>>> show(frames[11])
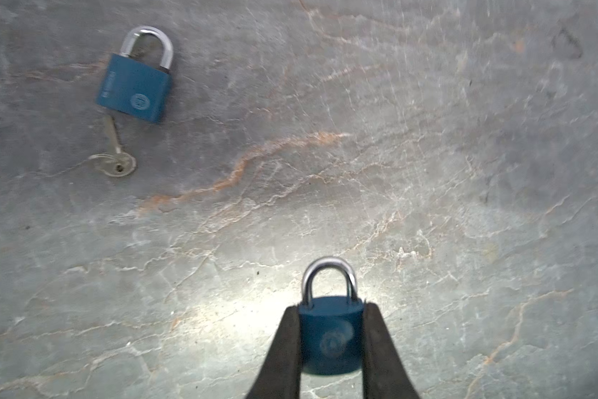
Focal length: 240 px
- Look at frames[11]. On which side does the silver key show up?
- Left
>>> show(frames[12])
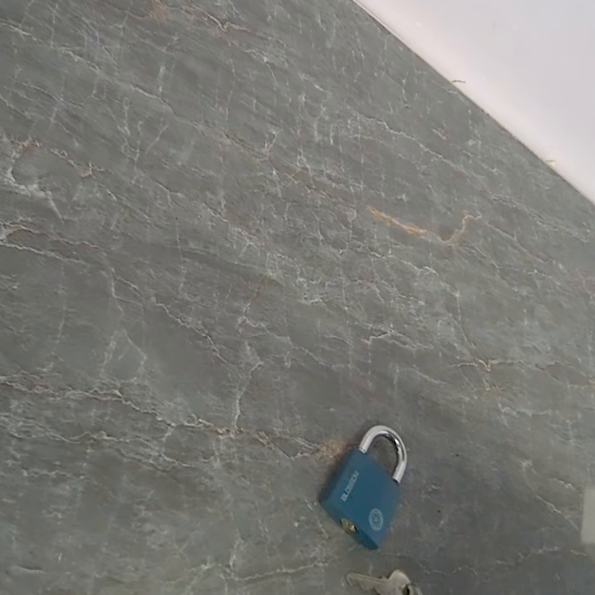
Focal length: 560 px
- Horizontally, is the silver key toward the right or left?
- Right
